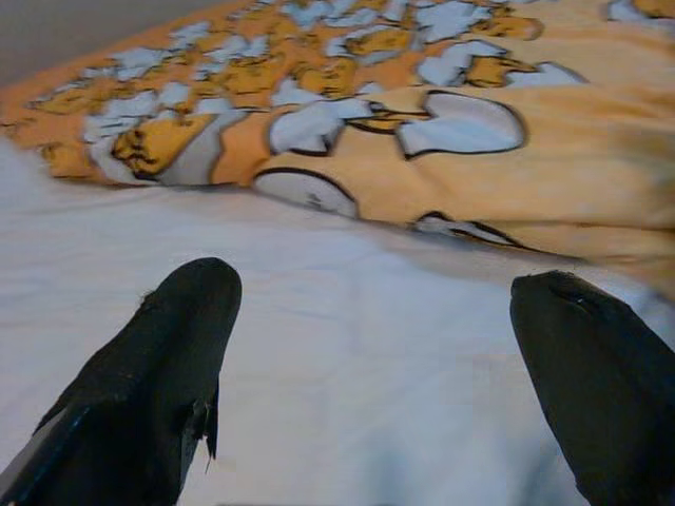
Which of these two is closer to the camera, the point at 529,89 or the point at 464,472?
the point at 464,472

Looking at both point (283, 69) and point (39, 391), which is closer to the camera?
point (39, 391)

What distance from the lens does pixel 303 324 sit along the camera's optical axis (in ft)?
1.136

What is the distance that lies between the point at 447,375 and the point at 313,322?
4.36 inches

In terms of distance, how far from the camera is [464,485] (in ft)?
0.819

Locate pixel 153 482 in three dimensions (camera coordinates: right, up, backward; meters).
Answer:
(-0.029, -0.034, -0.066)

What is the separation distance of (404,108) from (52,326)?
1.350 feet

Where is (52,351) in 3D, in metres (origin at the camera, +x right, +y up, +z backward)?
(-0.248, -0.081, -0.370)

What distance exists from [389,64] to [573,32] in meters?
0.275

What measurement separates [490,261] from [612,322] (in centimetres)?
29.7

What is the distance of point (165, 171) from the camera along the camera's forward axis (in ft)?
1.663

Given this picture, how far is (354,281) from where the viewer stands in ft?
1.210

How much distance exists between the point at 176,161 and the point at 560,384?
0.489 meters

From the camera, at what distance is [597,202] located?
12.71 inches

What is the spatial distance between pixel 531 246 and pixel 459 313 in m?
0.077

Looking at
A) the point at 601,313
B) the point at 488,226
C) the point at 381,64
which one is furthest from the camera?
the point at 381,64

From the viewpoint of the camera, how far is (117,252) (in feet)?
1.499

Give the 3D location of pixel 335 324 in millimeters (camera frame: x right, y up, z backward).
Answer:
(-4, -54, -341)

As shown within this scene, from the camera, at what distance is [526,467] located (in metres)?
0.256

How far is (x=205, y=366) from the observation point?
3.22 inches

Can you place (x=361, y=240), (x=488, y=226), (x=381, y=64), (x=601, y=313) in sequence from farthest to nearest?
(x=381, y=64), (x=361, y=240), (x=488, y=226), (x=601, y=313)

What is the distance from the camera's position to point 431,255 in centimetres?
37.5

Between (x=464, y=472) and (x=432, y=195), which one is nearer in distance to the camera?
(x=464, y=472)
